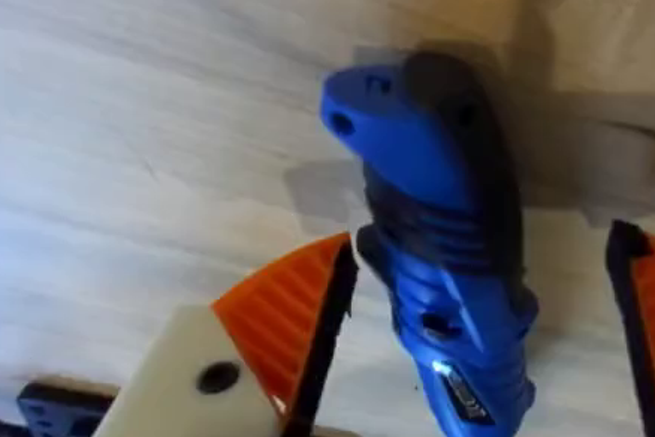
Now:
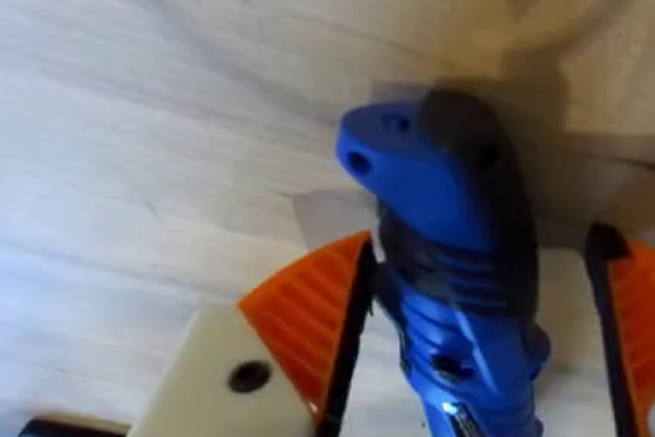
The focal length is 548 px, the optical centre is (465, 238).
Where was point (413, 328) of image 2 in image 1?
[402, 288]
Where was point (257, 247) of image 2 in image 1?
[255, 210]
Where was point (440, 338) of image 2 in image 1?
[428, 298]
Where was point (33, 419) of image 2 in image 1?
[31, 383]
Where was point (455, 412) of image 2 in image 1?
[445, 370]
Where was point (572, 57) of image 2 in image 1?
[564, 18]
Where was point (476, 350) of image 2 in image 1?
[463, 309]
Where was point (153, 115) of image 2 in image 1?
[151, 75]
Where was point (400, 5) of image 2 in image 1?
out of view
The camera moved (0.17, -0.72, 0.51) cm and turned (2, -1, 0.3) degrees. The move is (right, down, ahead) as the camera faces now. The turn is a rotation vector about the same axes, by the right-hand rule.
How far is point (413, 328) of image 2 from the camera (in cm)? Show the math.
Same point in image 1: (402, 288)
Lens distortion: small
With the camera's turn undone = (402, 288) rotated by (-2, 1, -0.3) degrees = (412, 308)
Disparity in y = 308 - 328 = -20 px
Pixels from centre = 308 - 238 = 70 px
Depth = (focal length * move down - pixels from centre * move ahead) / disparity = (548 * (-0.72) - 70 * 0.51) / (-20) = (-394.56 - 35.7) / (-20) = -430.26 / (-20) = 21.5 cm
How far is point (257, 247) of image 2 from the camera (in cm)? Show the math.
Same point in image 1: (255, 210)
Lens distortion: small
With the camera's turn undone = (255, 210) rotated by (-2, 1, -0.3) degrees = (266, 230)
Disparity in y = 230 - 247 = -17 px
Pixels from centre = 230 - 238 = -8 px
Depth = (focal length * move down - pixels from centre * move ahead) / disparity = (548 * (-0.72) - (-8) * 0.51) / (-17) = (-394.56 - (-4.08)) / (-17) = -390.48 / (-17) = 23.0 cm
